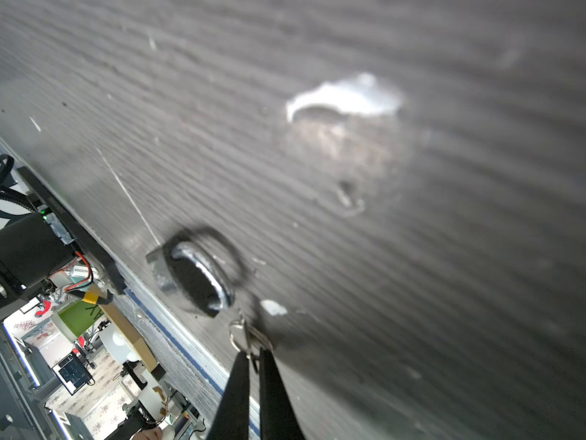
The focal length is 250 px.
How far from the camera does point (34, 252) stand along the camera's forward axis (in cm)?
21.4

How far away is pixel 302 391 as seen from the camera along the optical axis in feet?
0.33

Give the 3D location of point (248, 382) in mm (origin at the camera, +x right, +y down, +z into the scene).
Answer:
(-14, 47, 74)

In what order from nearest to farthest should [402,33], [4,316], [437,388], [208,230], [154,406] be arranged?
[402,33] < [437,388] < [208,230] < [4,316] < [154,406]

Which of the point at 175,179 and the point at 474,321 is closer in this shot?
the point at 474,321

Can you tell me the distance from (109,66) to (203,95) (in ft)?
0.12

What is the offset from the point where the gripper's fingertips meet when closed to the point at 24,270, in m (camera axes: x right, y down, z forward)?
(-0.251, -0.004, 0.113)

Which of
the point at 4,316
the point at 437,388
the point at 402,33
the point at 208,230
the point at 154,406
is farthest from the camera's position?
the point at 154,406

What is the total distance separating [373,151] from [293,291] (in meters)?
0.04

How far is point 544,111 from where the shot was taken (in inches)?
1.05

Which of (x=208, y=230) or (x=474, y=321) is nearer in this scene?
(x=474, y=321)

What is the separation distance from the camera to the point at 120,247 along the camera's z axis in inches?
6.76

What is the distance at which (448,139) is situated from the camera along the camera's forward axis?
31 millimetres

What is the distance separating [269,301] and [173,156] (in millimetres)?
50

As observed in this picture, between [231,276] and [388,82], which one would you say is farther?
[231,276]

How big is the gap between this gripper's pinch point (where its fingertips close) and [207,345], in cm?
8.9

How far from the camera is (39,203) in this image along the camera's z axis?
0.825 ft

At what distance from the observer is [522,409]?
4.6cm

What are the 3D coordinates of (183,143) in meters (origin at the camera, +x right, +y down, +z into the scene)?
(-0.028, -0.018, 0.059)

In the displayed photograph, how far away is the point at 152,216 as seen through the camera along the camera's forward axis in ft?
0.32

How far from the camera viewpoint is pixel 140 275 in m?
0.18

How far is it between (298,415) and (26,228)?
11.91 inches

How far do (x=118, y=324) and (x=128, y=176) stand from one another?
54.1cm

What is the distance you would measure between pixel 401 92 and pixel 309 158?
15mm

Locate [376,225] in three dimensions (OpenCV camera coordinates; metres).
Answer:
(0.013, 0.001, 0.042)

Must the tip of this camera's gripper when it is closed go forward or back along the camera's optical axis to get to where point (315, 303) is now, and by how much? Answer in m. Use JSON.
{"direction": "back", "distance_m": 0.029}

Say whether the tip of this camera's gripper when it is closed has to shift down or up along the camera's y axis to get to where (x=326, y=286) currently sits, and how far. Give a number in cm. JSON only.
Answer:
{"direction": "up", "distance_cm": 3.7}
